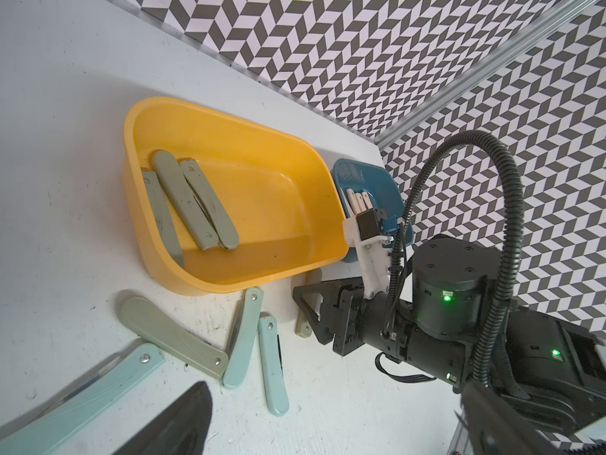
point (516, 43) vs point (133, 83) depth delta: 0.264 m.
estimated 3D distance, point (314, 122) to the pale knife at pixel (303, 328): 0.391 m.
the pale knife at pixel (303, 328) depth estimate: 0.326 m.
point (304, 60) depth: 0.475 m.
